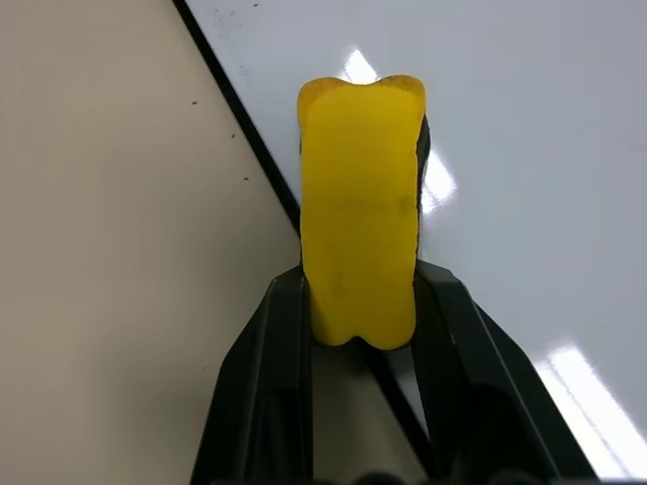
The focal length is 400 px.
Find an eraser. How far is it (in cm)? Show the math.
Location: (359, 233)
Endpoints: (362, 84), (368, 342)
Size in pixels = √((368 - 362)² + (342 - 84)²) = 258 px
Actual size ≈ 5.8 cm
Depth = focal length · actual size / size in pixels = 400 · 5.8 / 258 = 9.0 cm
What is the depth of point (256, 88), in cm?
13.0
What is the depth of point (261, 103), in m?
0.128
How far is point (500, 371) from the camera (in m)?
0.064
